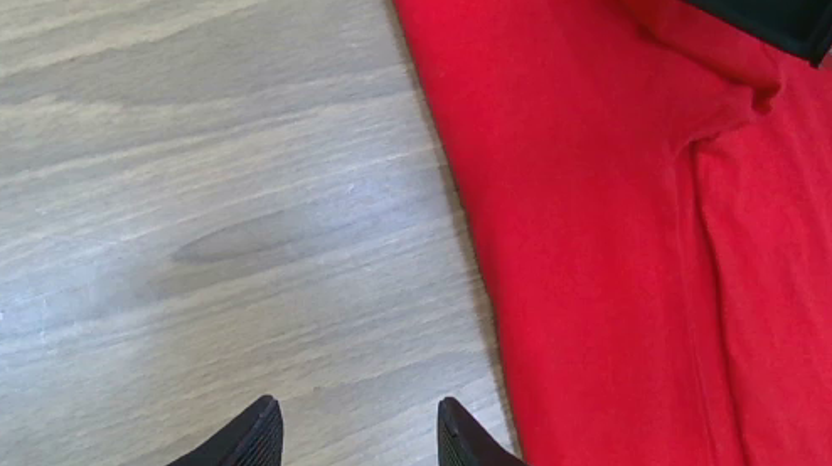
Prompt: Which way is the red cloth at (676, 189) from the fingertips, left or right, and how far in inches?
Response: right 5.6 inches

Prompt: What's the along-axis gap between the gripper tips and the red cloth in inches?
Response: approximately 6.5 inches

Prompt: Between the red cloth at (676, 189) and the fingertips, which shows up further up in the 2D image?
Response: the red cloth at (676, 189)

